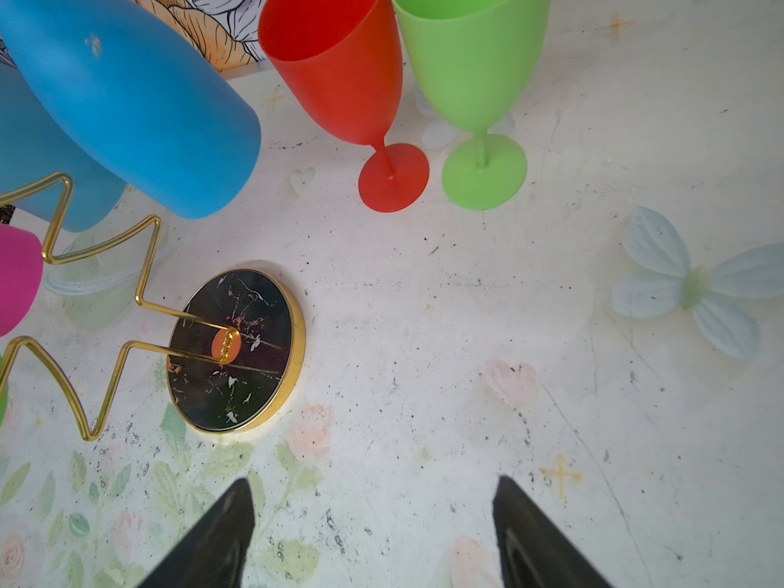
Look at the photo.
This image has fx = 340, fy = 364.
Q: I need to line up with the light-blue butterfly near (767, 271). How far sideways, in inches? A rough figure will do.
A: Right 11 inches.
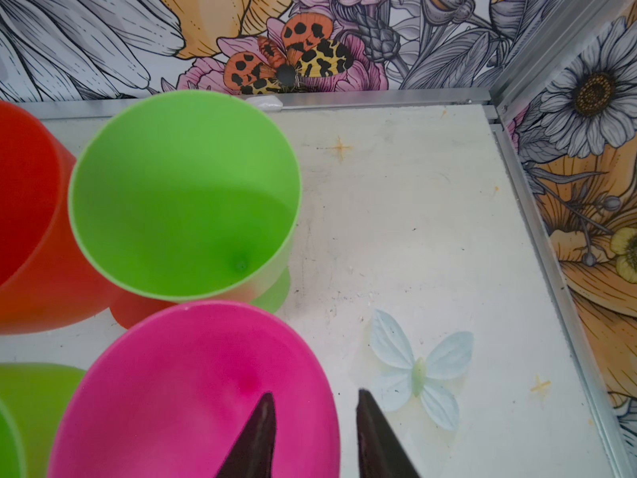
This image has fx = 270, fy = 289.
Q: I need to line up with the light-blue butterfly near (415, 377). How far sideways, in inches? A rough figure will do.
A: Right 4 inches.
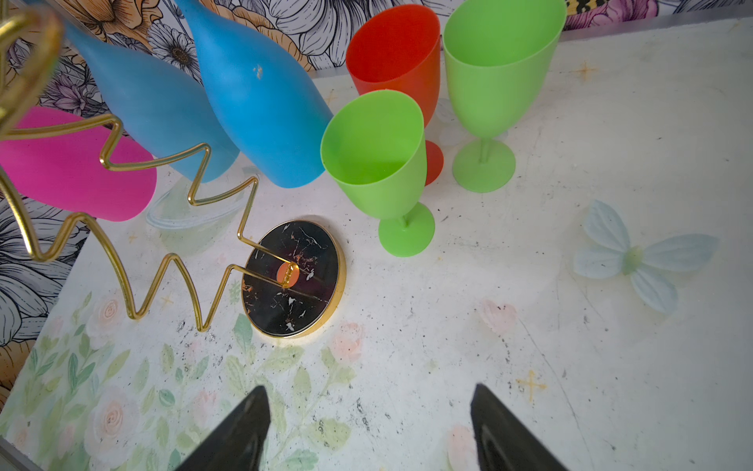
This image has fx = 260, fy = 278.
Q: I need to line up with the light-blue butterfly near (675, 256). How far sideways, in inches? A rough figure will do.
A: Right 12 inches.
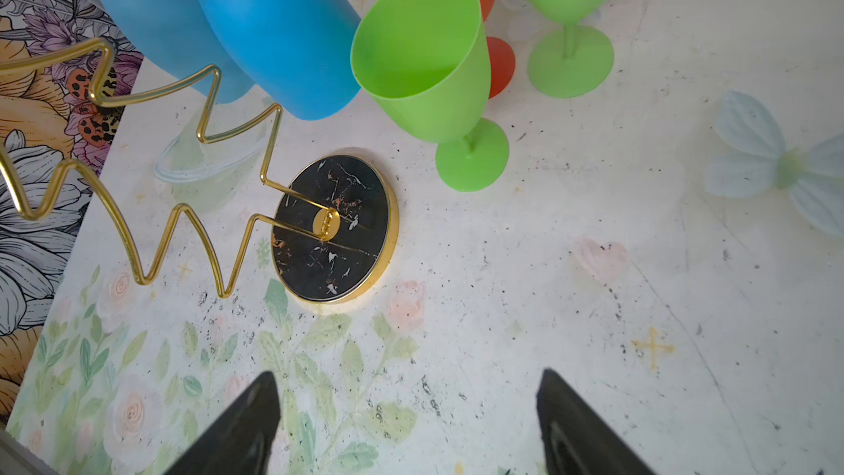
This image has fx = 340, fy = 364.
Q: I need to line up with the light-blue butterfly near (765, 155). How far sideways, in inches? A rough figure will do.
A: Right 11 inches.
